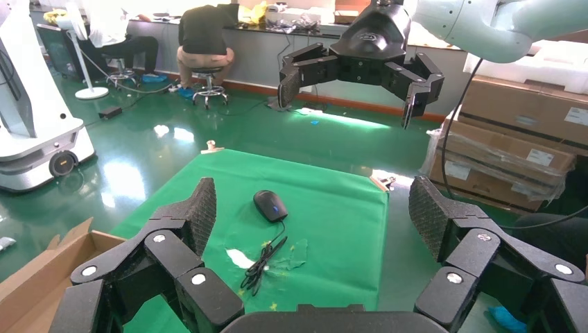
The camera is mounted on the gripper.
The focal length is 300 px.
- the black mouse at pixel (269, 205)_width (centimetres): 5.9
